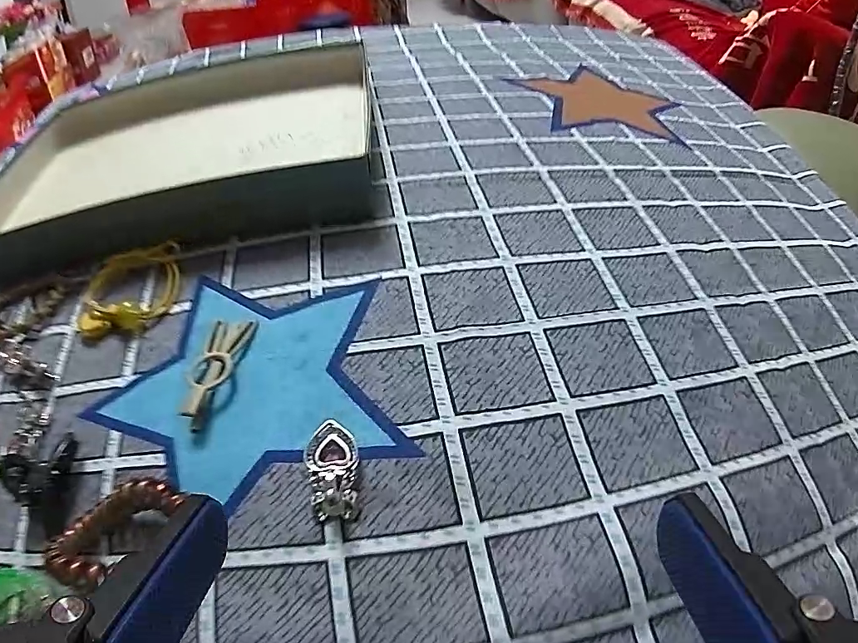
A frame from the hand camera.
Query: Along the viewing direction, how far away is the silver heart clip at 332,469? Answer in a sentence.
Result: The distance between the camera and the silver heart clip at 332,469 comes out to 6.2 inches.
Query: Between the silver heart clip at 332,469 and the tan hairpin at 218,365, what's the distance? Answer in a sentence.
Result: Taking depth into account, the silver heart clip at 332,469 and the tan hairpin at 218,365 are 2.7 inches apart.
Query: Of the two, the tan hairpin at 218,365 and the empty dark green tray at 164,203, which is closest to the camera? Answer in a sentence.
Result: Of the tan hairpin at 218,365 and the empty dark green tray at 164,203, the one in front from the camera's view is the tan hairpin.
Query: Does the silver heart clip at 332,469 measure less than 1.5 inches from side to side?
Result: yep
